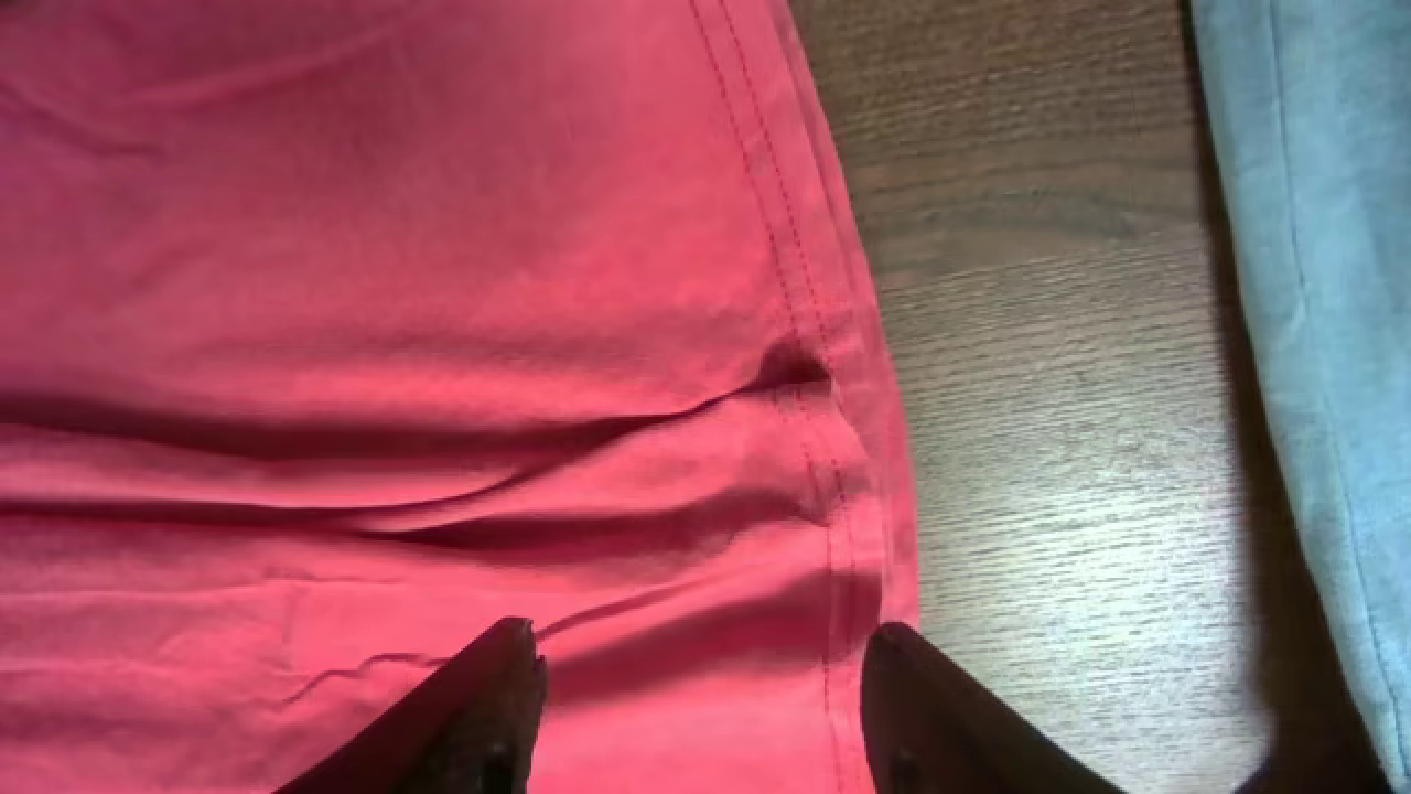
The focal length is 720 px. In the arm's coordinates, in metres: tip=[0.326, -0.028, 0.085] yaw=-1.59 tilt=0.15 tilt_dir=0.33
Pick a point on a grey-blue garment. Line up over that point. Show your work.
Grey-blue garment: pixel (1306, 58)
Going straight down, the gripper lands at: (719, 425)
Gap right in the picture ≈ 0.118 m
Gap up in the picture ≈ 0.085 m
Picture right, in the arm's axes = (cos(yaw), sin(yaw)) = (cos(-1.59), sin(-1.59)) = (-0.019, -1.000)
Picture up, in the arm's axes = (-sin(yaw), cos(yaw)) = (1.000, -0.019)
Move = gap right × picture right + gap up × picture up = 0.118 × (-0.019, -1.000) + 0.085 × (1.000, -0.019) = (0.083, -0.120) m
Goal = tip + move = (0.326, -0.028) + (0.083, -0.120) = (0.409, -0.148) m
Distance to move = √(0.083² + (-0.120)²) = 0.146 m
Lined up already (within 0.02 m)? 0.146 ≥ 0.02, so no
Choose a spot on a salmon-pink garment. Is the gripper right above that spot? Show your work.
Salmon-pink garment: pixel (448, 371)
Going straight down, the gripper lands at: (719, 425)
Gap right in the picture ≈ -0.071 m
Gap up in the picture ≈ 0.014 m
Picture right, in the arm's axes = (cos(yaw), sin(yaw)) = (cos(-1.59), sin(-1.59)) = (-0.019, -1.000)
Picture up, in the arm's axes = (-sin(yaw), cos(yaw)) = (1.000, -0.019)
Move = gap right × picture right + gap up × picture up = -0.071 × (-0.019, -1.000) + 0.014 × (1.000, -0.019) = (0.015, 0.071) m
Goal = tip + move = (0.326, -0.028) + (0.015, 0.071) = (0.341, 0.043) m
Distance to move = √(0.015² + 0.071²) = 0.073 m
Lined up (within 0.02 m)? 0.073 ≥ 0.02, so no
